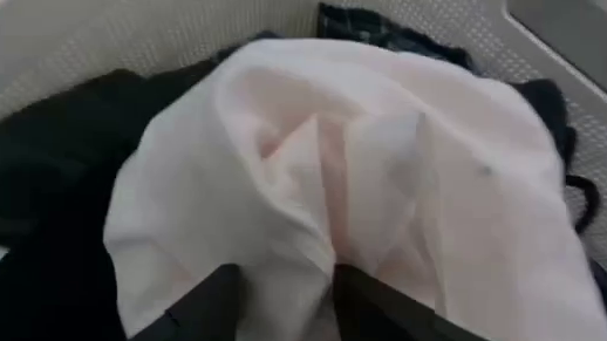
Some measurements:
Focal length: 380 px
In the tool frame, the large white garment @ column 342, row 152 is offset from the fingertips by 1.3 centimeters right, 3.6 centimeters up and 0.1 centimeters back.
